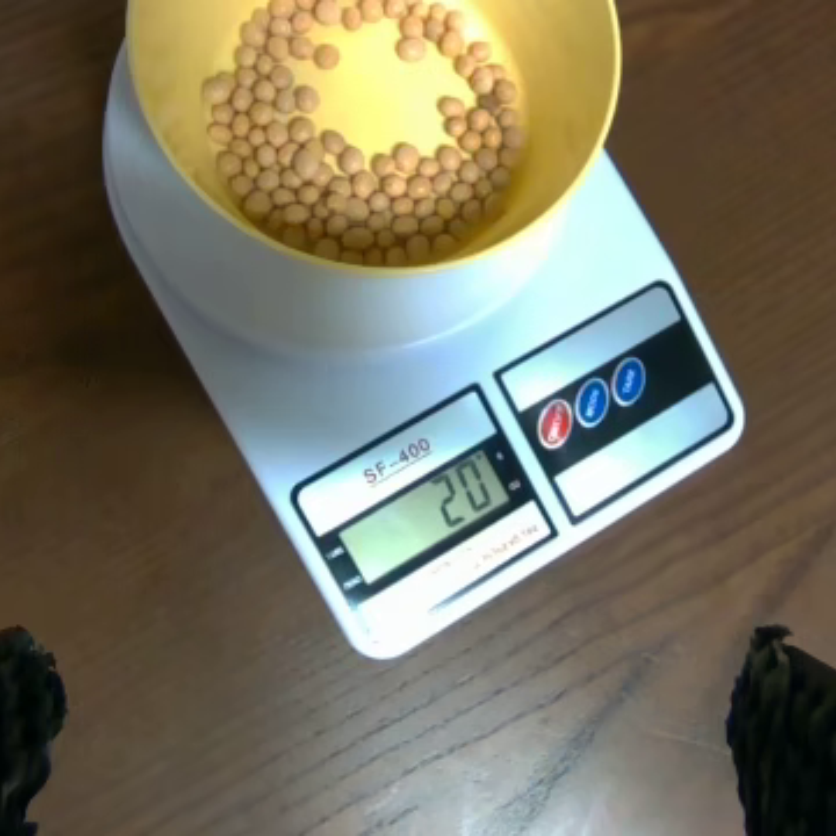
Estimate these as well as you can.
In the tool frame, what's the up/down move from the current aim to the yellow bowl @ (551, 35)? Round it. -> Up by 8 cm.
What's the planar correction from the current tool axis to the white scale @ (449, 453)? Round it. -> Right by 1 cm, then down by 4 cm.
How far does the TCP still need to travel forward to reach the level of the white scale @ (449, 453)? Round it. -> 14 cm.
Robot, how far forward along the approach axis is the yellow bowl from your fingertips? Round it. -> 16 cm.
